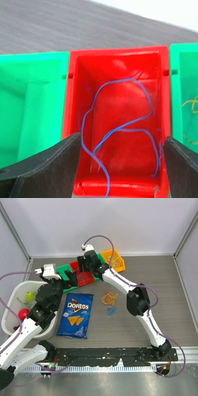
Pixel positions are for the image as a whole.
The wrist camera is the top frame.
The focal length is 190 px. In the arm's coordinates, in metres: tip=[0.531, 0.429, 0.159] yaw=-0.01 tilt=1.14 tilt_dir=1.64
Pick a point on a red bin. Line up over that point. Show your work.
Red bin: at (117, 183)
Going straight down, the gripper lands at: (137, 151)
Offset right in the image ~ -0.019 m
Offset up in the image ~ -0.040 m
Image right, in the arm's axes = (cos(yaw), sin(yaw)) = (cos(-0.01), sin(-0.01)) = (1.000, -0.010)
Image up, in the arm's axes = (-sin(yaw), cos(yaw)) = (0.010, 1.000)
Move = offset right * image right + offset up * image up = -0.019 * (1.000, -0.010) + (-0.040) * (0.010, 1.000) = (-0.019, -0.040) m
Target = tip + move = (0.531, 0.429) + (-0.019, -0.040) = (0.512, 0.389) m
Distance to move = sqrt((-0.019)**2 + (-0.040)**2) = 0.044 m
Already lined up (within 0.02 m)? 0.044 >= 0.02, so no
